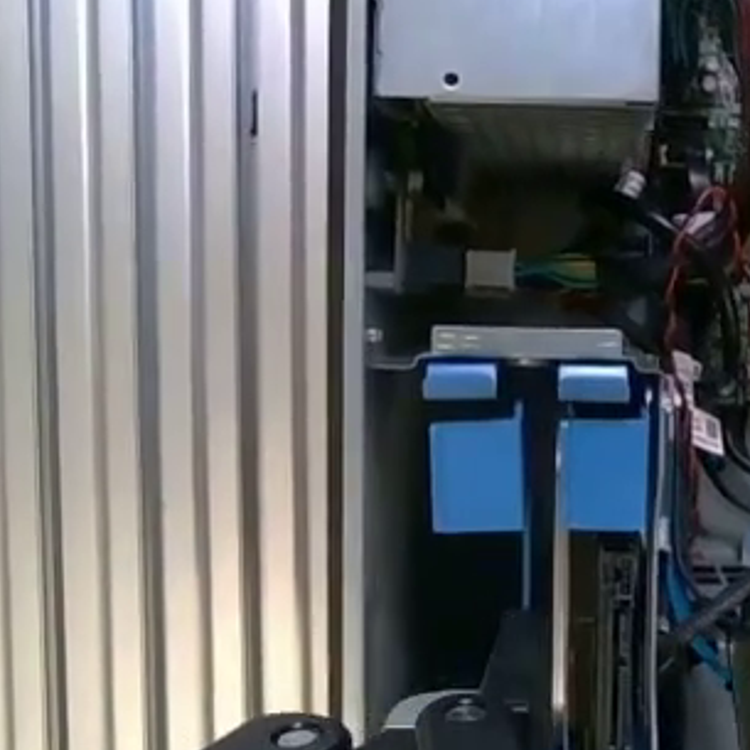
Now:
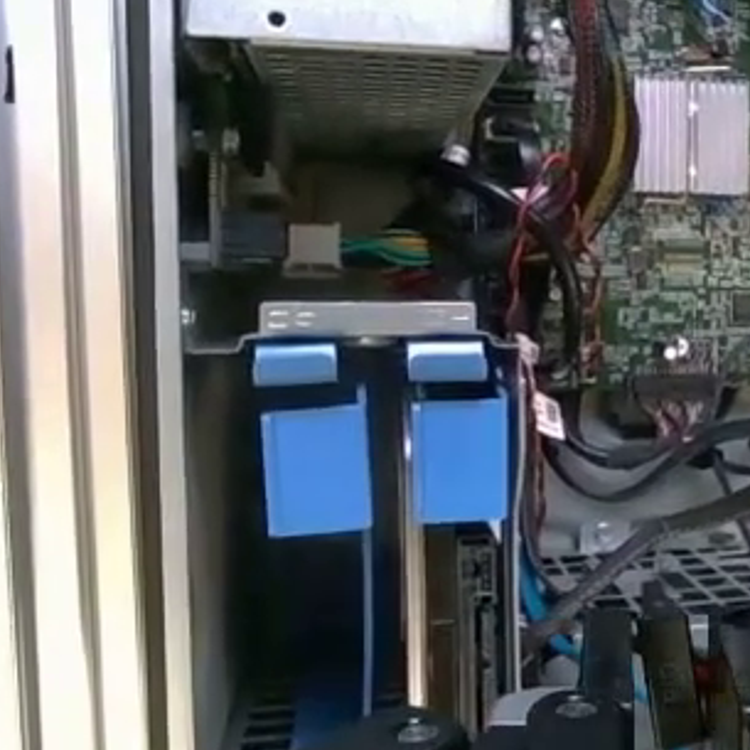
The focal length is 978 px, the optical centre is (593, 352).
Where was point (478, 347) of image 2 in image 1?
[622, 372]
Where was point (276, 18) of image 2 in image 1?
[451, 79]
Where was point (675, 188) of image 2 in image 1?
out of view
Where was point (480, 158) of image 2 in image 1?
[654, 183]
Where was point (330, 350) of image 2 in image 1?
[491, 369]
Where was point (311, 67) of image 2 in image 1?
[484, 116]
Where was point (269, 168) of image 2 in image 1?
[450, 202]
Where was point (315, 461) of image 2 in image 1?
[475, 467]
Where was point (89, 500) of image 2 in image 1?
[304, 484]
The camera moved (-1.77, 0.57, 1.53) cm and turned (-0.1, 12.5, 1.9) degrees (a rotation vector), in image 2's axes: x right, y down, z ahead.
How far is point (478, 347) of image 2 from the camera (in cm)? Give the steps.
In image 1: (622, 372)
Lens distortion: small
With the camera's turn undone = (622, 372) rotated by (0.1, -12.5, -1.9) degrees = (407, 373)
Parallax in x = 407 − 478 = -71 px
Pixels from centre = 407 − 593 = -186 px
Depth = (focal length × move right − pixels from centre × move ahead) ÷ parallax = (978 × (-1.77) − (-186) × 1.53) ÷ (-71) = (-1731.06 − (-284.58)) ÷ (-71) = -1446.48 ÷ (-71) = 20.4 cm
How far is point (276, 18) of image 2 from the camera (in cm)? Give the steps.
In image 1: (451, 79)
Lens distortion: small
With the camera's turn undone = (451, 79) rotated by (0.1, -12.5, -1.9) degrees = (212, 70)
Parallax in x = 212 − 276 = -64 px
Pixels from centre = 212 − 593 = -381 px
Depth = (focal length × move right − pixels from centre × move ahead) ÷ parallax = (978 × (-1.77) − (-381) × 1.53) ÷ (-64) = (-1731.06 − (-582.93)) ÷ (-64) = -1148.13 ÷ (-64) = 17.9 cm
